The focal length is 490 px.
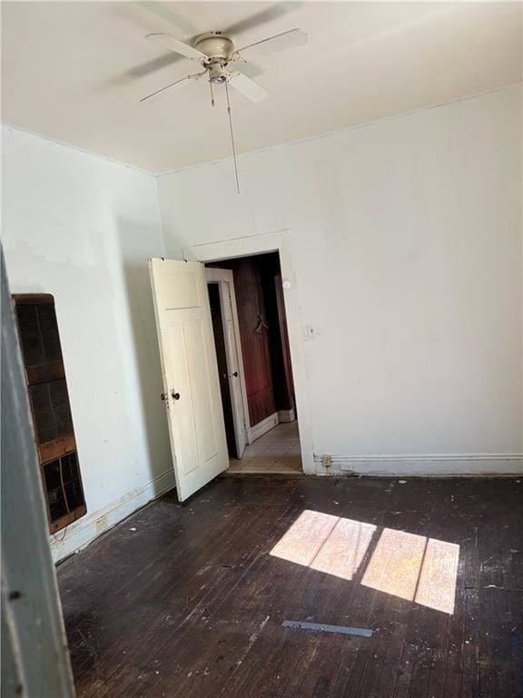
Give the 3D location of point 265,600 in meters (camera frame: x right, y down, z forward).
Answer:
(0.02, 1.33, 2.57)

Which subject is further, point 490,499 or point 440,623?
point 490,499

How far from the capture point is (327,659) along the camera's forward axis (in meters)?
2.09

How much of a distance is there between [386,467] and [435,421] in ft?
1.88

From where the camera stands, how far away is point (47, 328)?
3.17 m

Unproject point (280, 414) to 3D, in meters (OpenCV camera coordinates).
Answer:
(0.26, 0.90, 6.67)

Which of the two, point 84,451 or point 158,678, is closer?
point 158,678

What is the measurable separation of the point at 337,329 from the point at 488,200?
4.88ft

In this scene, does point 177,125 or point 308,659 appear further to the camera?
point 177,125

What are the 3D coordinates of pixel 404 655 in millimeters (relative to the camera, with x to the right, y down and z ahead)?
(608, 1303, 2064)

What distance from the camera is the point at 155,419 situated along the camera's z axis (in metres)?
4.27

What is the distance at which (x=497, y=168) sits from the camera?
11.6 feet

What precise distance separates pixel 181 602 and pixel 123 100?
9.51 ft

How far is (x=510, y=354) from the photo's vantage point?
367cm

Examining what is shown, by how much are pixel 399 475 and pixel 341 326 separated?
133 centimetres

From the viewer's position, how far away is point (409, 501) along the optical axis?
356cm

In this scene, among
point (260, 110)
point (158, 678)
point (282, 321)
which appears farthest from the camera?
point (282, 321)

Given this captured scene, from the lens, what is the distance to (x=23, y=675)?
0.50 metres

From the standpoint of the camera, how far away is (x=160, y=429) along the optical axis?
14.2ft

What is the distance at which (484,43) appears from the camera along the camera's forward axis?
274 cm

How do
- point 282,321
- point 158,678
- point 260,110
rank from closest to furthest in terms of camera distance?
point 158,678 → point 260,110 → point 282,321

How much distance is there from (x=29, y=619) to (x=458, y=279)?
3.77 m

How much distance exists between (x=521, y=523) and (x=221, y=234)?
126 inches
